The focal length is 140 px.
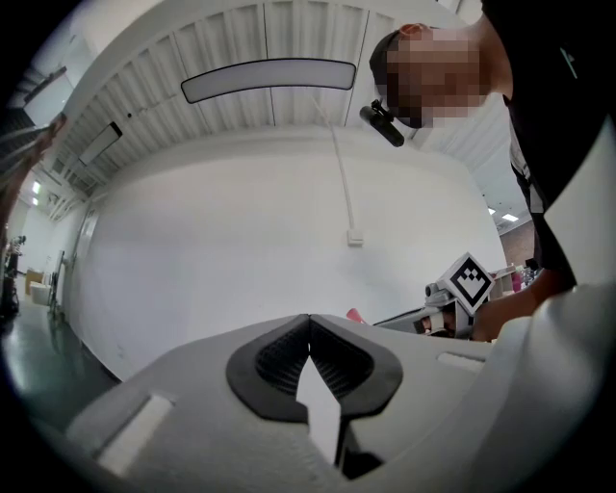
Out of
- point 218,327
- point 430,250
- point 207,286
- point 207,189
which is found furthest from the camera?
point 207,189

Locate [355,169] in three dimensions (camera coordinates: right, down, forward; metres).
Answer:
(0.394, -0.621, 1.096)

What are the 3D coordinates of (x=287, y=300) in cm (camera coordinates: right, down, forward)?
(-11.2, 30.2, 74.0)

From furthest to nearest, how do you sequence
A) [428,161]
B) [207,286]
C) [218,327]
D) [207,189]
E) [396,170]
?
1. [428,161]
2. [396,170]
3. [207,189]
4. [207,286]
5. [218,327]

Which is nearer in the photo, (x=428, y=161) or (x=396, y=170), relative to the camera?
(x=396, y=170)

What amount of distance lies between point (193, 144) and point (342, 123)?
1.722 meters

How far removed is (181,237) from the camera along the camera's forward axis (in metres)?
0.841

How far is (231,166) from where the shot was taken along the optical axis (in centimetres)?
107.7

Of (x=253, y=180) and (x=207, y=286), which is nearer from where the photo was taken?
(x=207, y=286)

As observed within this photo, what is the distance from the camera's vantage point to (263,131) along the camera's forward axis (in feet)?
4.184

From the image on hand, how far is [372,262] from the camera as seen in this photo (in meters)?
0.830

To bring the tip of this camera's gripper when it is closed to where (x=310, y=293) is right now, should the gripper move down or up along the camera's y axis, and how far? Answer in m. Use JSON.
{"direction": "down", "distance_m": 0.210}

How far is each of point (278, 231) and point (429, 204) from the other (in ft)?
4.193

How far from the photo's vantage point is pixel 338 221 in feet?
3.008

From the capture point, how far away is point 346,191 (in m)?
1.008

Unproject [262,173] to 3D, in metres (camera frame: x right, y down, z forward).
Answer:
(-0.361, -0.558, 1.046)

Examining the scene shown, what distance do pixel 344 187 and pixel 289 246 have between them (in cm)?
60.3

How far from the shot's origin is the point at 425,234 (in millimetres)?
916

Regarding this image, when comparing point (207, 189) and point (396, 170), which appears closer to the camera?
point (207, 189)

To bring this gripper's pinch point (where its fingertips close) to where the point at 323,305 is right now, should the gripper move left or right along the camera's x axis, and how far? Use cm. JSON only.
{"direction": "right", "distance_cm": 7.6}

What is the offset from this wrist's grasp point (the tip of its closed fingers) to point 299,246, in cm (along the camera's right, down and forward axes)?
(-5.8, -3.9, 74.0)

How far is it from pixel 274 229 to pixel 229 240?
29.7cm

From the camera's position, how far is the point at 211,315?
686 mm

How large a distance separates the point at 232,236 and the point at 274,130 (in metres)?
1.237

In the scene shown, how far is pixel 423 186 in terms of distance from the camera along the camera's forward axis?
3.593ft

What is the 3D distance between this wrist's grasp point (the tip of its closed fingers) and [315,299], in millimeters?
683

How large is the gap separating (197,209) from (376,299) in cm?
136.2
